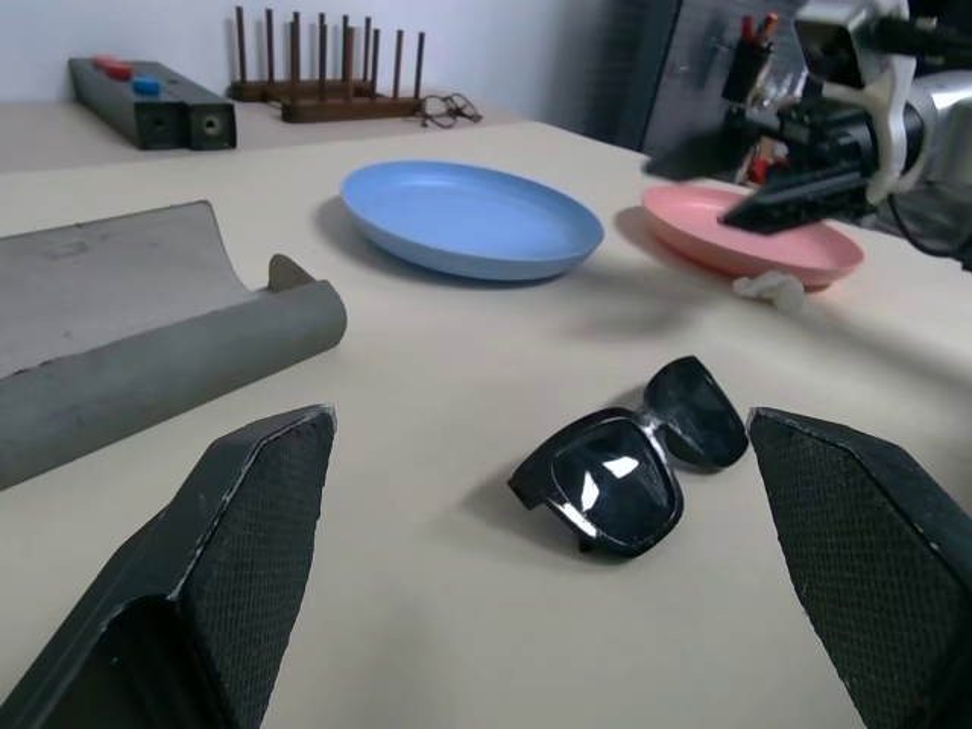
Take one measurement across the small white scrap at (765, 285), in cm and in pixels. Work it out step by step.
Actual size ≈ 4.3 cm
Opposite edges: (744, 278), (804, 299)
Size in pixels = sqrt((804 - 744)^2 + (299 - 278)^2) = 64 px
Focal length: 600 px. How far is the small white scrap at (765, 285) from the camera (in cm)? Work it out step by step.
Depth = focal length * actual size / size in pixels = 600 * 4.3 / 64 = 40.3 cm
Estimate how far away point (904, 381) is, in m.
0.352
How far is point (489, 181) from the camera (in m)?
0.510
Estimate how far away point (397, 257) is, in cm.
38.2
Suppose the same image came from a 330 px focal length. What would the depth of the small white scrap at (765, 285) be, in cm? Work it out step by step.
Depth = focal length * actual size / size in pixels = 330 * 4.3 / 64 = 22.2 cm
